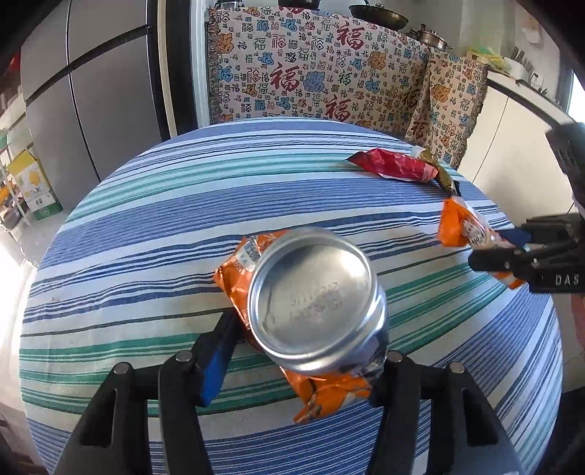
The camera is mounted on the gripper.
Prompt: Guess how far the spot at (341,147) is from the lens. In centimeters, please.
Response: 29.8 centimeters

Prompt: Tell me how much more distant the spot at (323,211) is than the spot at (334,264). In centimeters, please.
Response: 11.2 centimeters

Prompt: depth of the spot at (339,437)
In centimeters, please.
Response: 8.5 centimeters

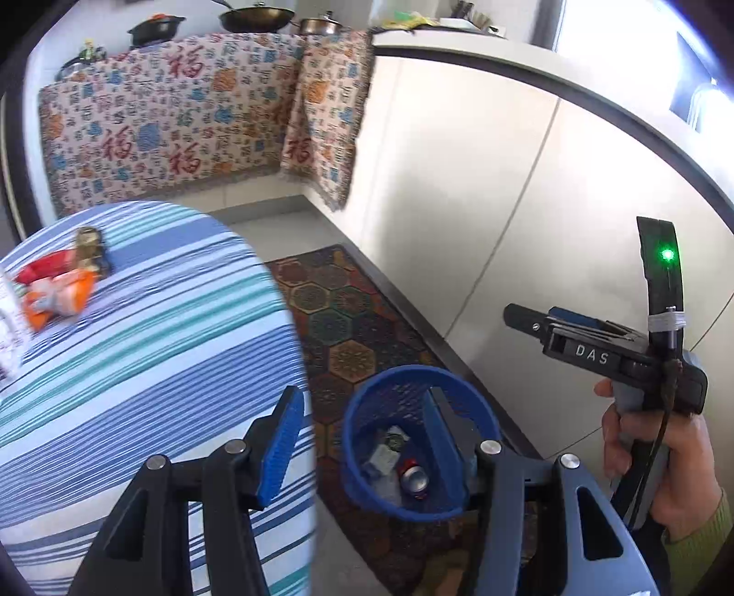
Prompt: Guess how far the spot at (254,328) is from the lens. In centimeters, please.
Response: 19.5 centimeters

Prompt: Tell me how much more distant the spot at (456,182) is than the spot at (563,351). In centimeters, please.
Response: 38.3 centimeters

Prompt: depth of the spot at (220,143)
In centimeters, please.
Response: 74.6 centimeters

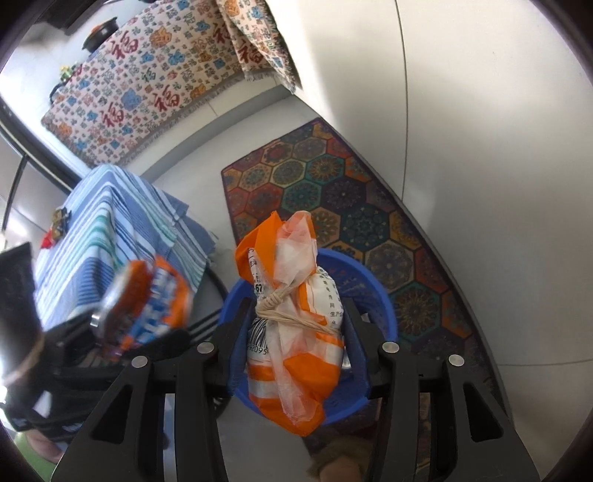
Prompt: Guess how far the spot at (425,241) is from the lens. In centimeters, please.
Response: 52.6 centimeters

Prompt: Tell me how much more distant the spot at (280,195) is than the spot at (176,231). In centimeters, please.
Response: 25.7 centimeters

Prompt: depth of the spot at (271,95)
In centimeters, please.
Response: 95.6 centimeters

